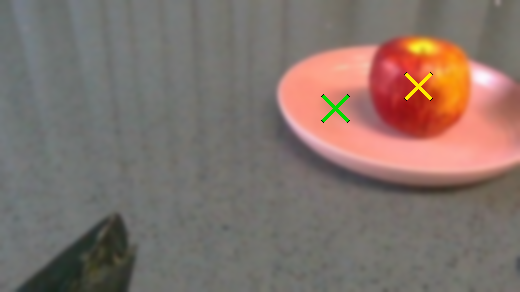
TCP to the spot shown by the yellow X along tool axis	8.0 inches
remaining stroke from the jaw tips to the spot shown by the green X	10.2 inches
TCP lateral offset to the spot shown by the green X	Right: 1.6 inches
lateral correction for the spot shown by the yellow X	Right
